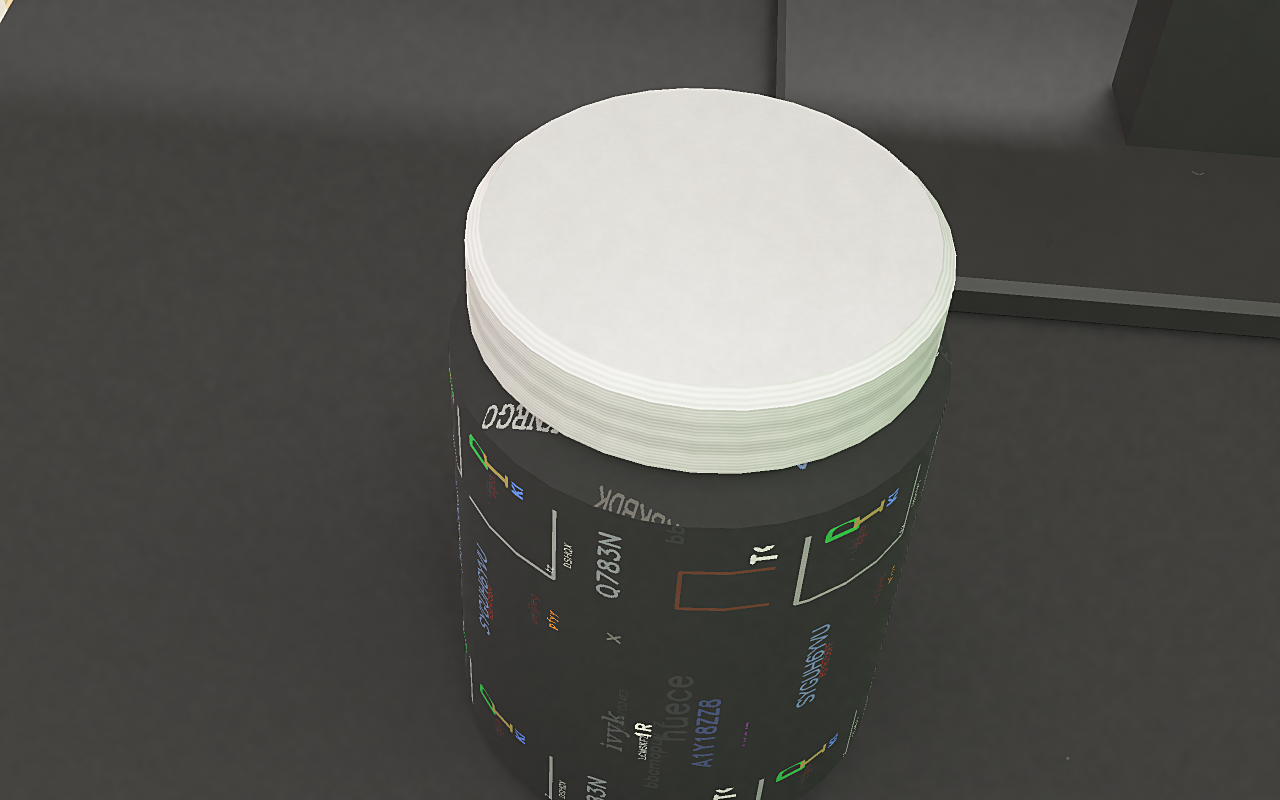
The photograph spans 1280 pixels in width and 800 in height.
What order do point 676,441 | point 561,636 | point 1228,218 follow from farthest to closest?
point 1228,218
point 561,636
point 676,441

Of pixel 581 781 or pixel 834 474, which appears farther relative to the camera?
pixel 581 781

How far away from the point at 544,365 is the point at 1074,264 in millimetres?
188

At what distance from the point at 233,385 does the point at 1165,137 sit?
8.63 inches

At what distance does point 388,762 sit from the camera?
0.860 feet

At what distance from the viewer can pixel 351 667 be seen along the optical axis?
0.275 meters

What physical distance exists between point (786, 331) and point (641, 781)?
82 mm

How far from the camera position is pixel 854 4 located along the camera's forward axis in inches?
16.26

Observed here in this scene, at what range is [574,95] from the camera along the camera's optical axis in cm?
39.6

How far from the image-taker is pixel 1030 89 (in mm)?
390

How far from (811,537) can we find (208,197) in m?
0.210

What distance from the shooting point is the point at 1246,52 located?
355mm

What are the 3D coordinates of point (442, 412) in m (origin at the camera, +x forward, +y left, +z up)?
(0.318, 0.039, -0.002)

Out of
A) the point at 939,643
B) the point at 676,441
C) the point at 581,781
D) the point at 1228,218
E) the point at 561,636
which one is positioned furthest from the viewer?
the point at 1228,218

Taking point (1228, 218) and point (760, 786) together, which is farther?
point (1228, 218)

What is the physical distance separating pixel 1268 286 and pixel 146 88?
265 millimetres

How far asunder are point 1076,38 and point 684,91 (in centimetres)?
21.5

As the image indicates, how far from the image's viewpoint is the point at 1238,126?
0.369 m

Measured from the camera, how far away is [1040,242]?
0.349 meters

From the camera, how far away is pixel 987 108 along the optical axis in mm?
383

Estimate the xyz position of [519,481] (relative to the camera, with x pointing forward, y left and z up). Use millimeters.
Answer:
(203, 15, -10)

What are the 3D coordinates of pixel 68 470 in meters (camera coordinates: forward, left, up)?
(0.303, 0.109, -0.013)
